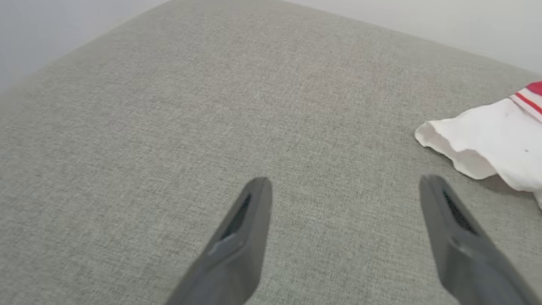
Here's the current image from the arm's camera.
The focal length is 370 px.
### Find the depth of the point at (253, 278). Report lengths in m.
The depth is 0.089m.

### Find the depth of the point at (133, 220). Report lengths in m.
The depth is 0.203m.

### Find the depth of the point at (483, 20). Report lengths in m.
The depth is 0.500m.

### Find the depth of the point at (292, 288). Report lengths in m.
The depth is 0.176m.

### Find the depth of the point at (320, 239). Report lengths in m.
The depth is 0.192m.

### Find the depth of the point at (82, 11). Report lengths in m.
The depth is 0.729m.

